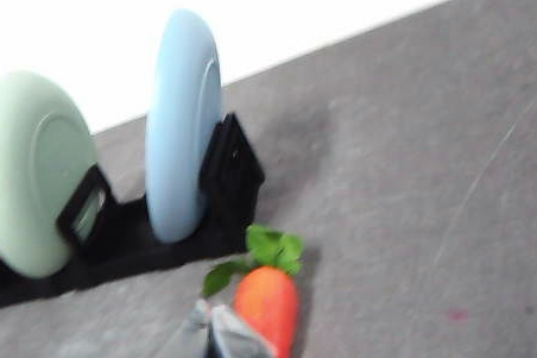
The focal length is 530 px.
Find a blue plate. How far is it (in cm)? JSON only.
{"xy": [187, 101], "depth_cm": 38.1}
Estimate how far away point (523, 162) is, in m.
0.393
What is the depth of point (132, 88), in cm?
84.9
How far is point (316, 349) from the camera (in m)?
0.344
